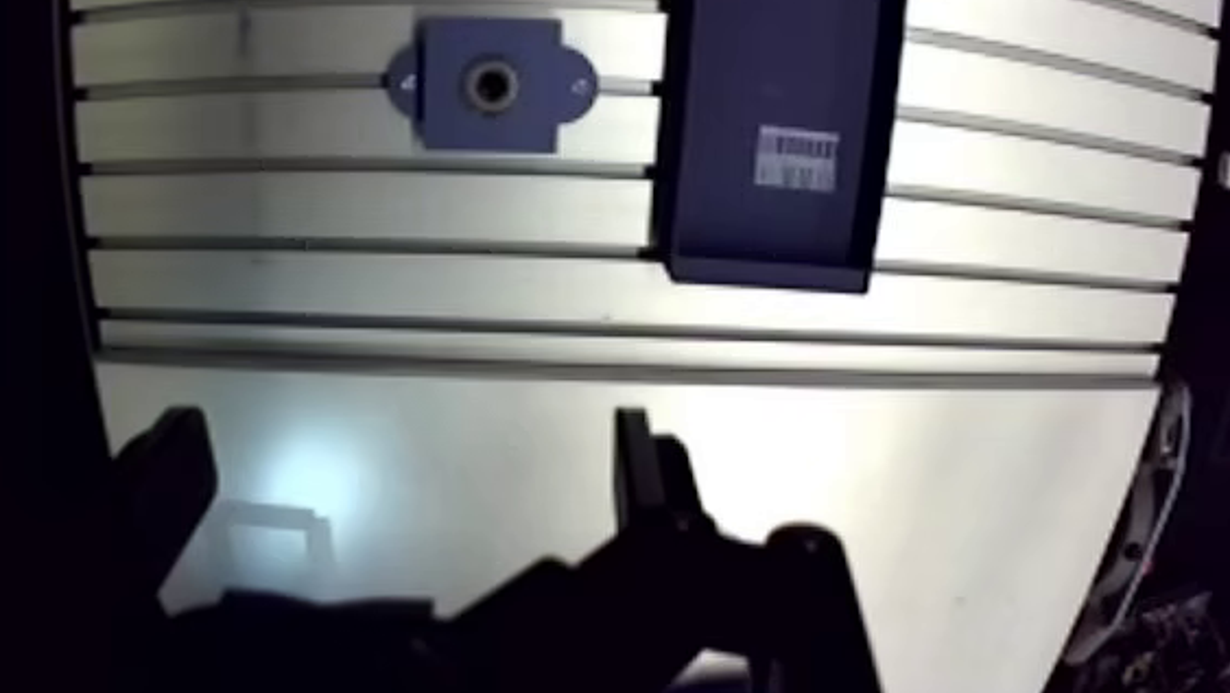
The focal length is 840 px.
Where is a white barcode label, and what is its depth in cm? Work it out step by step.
Location: (798, 151)
Endpoints: (794, 189), (799, 130)
Apparent size = sqrt((799 - 794)^2 + (189 - 130)^2) = 59 px
Physical size ≈ 3.6 cm
Distance = focal length * physical size / apparent size = 840 * 3.6 / 59 = 51.3 cm
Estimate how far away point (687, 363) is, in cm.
53.4
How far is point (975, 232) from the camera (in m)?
0.503
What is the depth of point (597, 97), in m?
0.469
